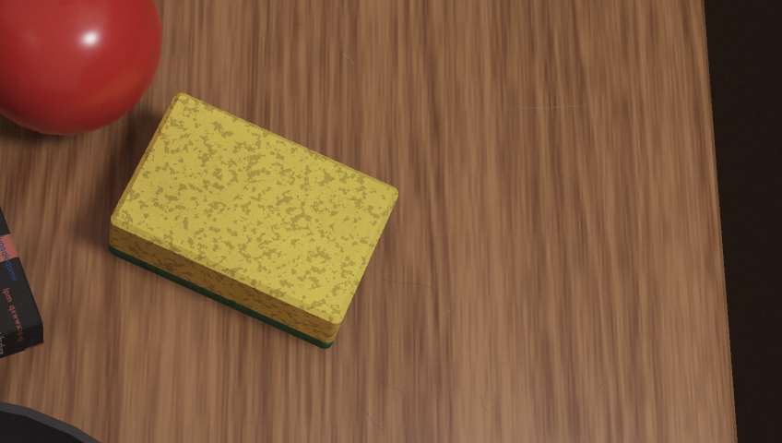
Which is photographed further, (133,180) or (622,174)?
(622,174)

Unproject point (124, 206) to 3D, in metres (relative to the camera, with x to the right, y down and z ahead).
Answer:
(-0.092, -0.005, 0.624)

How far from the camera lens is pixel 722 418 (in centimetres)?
66.4

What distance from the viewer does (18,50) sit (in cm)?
61.1

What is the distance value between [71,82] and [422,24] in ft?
0.506

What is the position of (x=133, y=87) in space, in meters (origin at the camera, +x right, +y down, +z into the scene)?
(-0.090, -0.047, 0.631)

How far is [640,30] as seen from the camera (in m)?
0.721

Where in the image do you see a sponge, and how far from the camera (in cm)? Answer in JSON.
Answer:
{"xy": [251, 220], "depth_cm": 62.9}

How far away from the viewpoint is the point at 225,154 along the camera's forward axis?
63.7 cm

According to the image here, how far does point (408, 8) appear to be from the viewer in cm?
70.7

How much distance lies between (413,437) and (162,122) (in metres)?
0.142

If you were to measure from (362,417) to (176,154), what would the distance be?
0.113 metres

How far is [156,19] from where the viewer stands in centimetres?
63.7

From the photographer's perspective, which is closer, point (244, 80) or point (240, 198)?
point (240, 198)

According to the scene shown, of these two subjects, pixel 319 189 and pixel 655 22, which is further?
pixel 655 22

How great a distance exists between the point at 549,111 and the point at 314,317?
139 mm

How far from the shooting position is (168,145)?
635 millimetres

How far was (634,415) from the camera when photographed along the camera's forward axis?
658 millimetres
